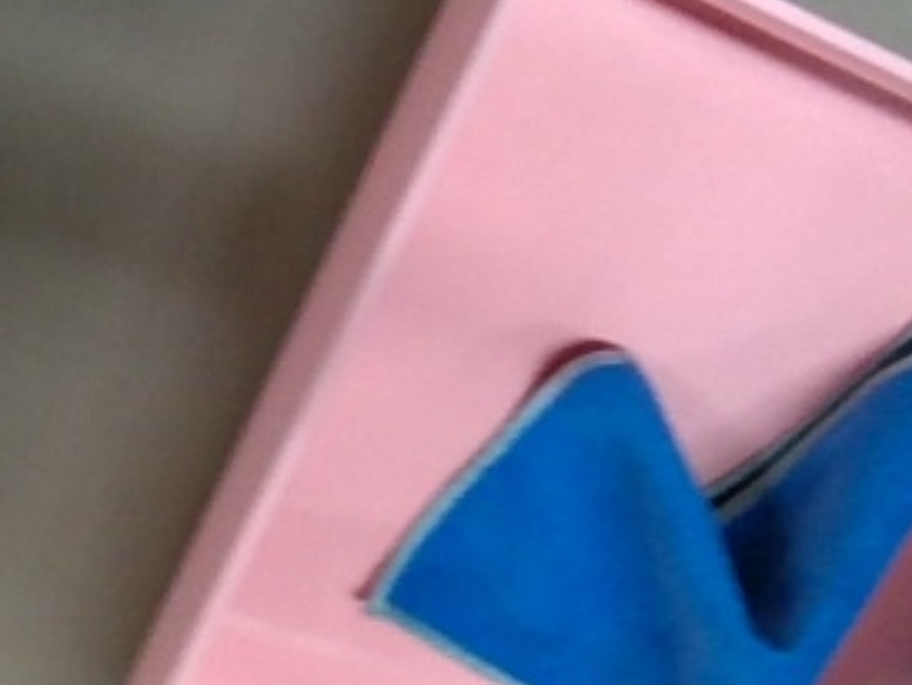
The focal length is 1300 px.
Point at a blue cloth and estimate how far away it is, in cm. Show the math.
Position in the image: (673, 616)
Opposite edges: (556, 373), (866, 600)
Size in pixels = √((866 − 556)² + (600 − 373)²) = 384 px
Real size ≈ 11.0 cm
Depth = focal length × real size ÷ size in pixels = 1300 × 11.0 ÷ 384 = 37.2 cm
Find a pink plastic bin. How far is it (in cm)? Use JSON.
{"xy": [643, 155], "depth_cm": 38.1}
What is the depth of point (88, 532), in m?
0.433
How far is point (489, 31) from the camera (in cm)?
27.1
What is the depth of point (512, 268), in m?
0.395
